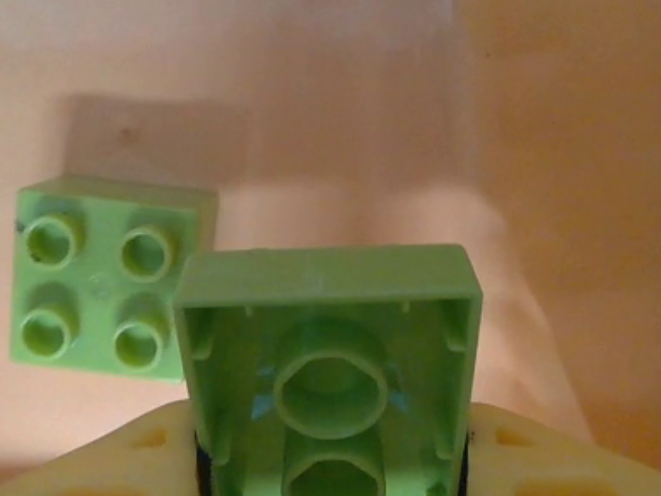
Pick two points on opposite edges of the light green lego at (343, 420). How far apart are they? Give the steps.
Actual span ~ 3.1 cm
Edge pixels: (197, 420), (465, 420)
Span in the image = 465 - 197 = 268 px
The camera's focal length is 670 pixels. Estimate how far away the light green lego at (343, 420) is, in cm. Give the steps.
Depth = focal length * actual span / span in the image = 670 * 3.1 / 268 = 7.8 cm
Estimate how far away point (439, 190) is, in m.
0.131
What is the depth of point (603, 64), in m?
0.100
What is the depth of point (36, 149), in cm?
13.1
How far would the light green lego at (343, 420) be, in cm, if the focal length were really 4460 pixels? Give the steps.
Depth = focal length * actual span / span in the image = 4460 * 3.1 / 268 = 51.6 cm
